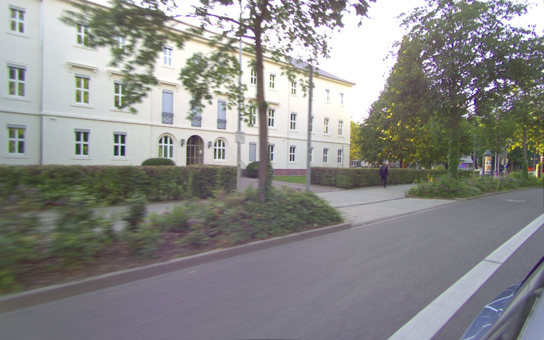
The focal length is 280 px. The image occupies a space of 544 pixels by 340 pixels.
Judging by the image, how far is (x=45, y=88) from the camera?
20.4 meters

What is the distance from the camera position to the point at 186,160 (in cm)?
3263

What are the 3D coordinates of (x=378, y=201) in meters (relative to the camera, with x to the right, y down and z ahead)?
(4.94, 1.50, 12.59)

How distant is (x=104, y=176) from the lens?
9.12m

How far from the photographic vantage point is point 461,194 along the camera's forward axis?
1422 centimetres

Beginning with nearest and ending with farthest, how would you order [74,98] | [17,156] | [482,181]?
[482,181]
[17,156]
[74,98]

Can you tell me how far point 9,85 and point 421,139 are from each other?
1478 inches

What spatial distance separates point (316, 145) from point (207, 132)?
15992mm

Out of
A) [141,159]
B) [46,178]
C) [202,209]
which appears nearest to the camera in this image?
[202,209]

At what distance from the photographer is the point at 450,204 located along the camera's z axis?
460 inches

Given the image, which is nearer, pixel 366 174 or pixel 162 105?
pixel 366 174

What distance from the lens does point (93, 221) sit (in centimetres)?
684

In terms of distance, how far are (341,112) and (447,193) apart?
91.9 feet

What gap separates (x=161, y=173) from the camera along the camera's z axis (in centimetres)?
1037

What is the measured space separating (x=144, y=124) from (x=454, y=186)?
2314 cm

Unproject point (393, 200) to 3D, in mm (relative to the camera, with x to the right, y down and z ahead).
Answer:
(5661, 1486, 12736)

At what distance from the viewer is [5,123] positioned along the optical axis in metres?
19.4

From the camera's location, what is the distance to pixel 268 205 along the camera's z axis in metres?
6.63

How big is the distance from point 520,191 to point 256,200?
67.4 feet

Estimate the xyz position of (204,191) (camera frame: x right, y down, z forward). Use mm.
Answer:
(-2643, 1003, 11669)

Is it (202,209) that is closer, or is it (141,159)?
(202,209)

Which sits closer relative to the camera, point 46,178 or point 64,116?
point 46,178

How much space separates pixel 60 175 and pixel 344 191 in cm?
1317
